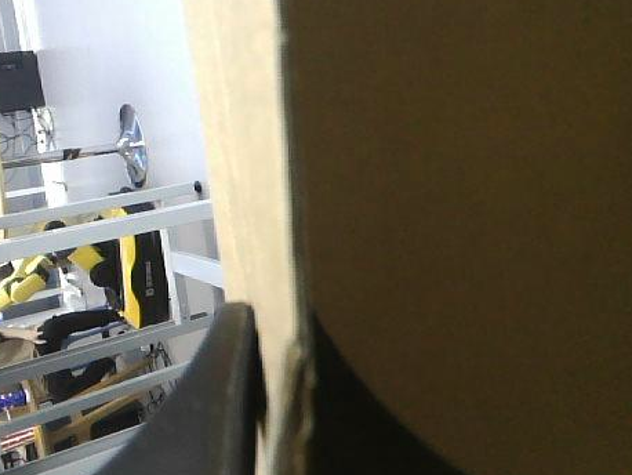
Does the camera see the point at 15,337 at a greater distance than the point at 195,363?
Answer:
yes
At what distance from the camera does the point at 324,416 appear in centimeters? Answer in a sentence.
Answer:
Measured from the camera, the point at 324,416 is 8 centimetres away.
Determine whether the point at 17,283 is positioned farther from the camera than the point at 40,123.
Answer:
no
Which one is closer to the lens, the point at 417,445 or the point at 33,401, in this image? Answer in a sentence.
Answer:
Looking at the point at 417,445 and the point at 33,401, the camera sits closer to the point at 417,445.
Q: distance between the point at 17,283 and the point at 417,445 in centimeters? Answer in a sentence.
Answer:
The segment joining the point at 17,283 and the point at 417,445 has a length of 326 centimetres.
distance the point at 33,401 and the point at 195,363
Measure in centimeters. Answer in a sentence.
Answer:
From the point at 33,401 to the point at 195,363 it is 312 centimetres.
